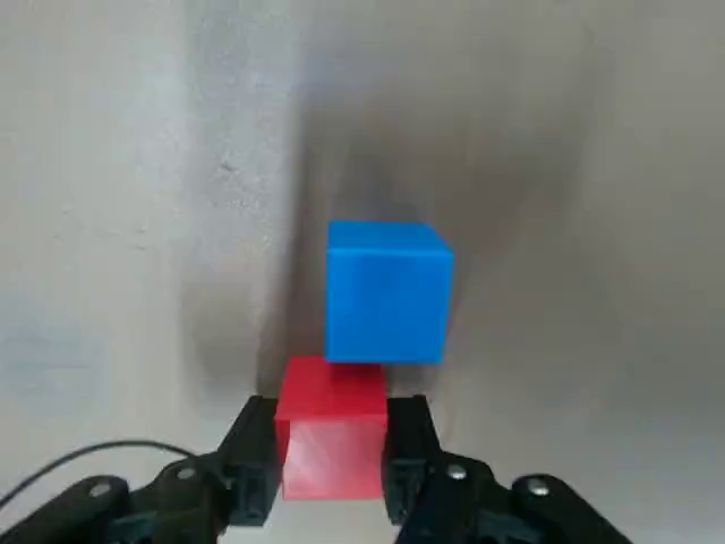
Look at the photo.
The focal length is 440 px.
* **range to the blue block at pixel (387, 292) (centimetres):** 12.3
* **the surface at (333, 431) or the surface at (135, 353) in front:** surface at (333, 431)
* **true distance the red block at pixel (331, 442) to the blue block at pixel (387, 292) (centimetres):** 4.7
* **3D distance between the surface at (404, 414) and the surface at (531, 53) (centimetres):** 11.9
